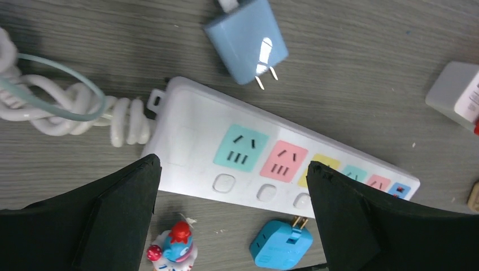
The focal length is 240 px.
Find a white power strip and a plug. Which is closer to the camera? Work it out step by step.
White power strip: at (236, 153), depth ≈ 18.2 cm
Plug: at (243, 33), depth ≈ 15.1 cm
Comparison: 15.1 < 18.2
Closer to the camera: plug
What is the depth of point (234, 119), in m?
0.169
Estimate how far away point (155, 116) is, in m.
0.178
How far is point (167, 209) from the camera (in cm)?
21.9
